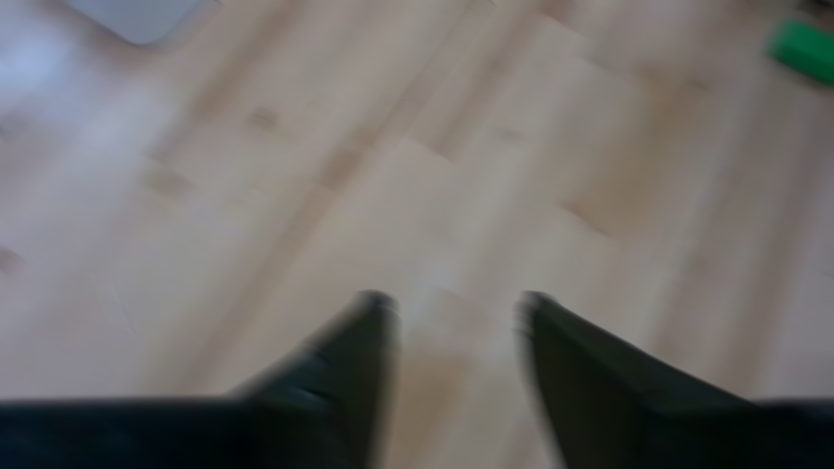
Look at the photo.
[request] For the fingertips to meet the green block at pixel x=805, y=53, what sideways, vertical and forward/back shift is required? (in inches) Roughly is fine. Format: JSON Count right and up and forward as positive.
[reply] {"right_in": 12, "up_in": 3, "forward_in": 10}
